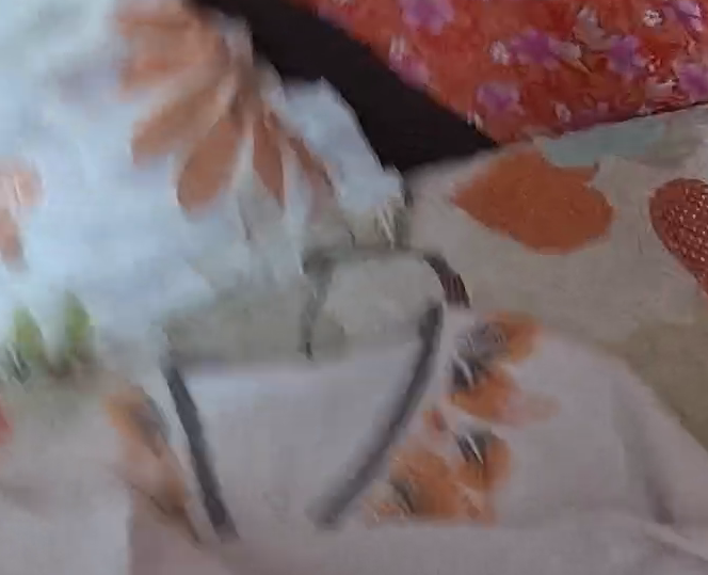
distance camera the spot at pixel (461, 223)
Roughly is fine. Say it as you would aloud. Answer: thirty-nine centimetres
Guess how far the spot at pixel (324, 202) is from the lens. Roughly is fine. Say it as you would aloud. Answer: forty-three centimetres
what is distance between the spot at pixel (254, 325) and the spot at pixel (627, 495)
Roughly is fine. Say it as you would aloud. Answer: twenty-five centimetres
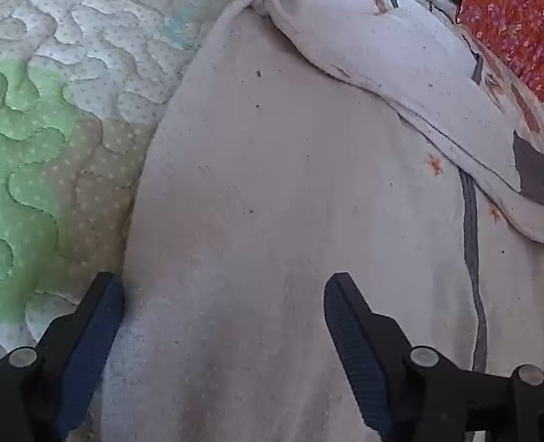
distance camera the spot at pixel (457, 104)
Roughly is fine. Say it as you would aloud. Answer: thirty-two centimetres
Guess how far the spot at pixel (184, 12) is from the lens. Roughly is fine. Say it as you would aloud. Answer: twenty centimetres
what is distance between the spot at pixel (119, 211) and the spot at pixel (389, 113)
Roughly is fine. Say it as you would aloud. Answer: twenty centimetres
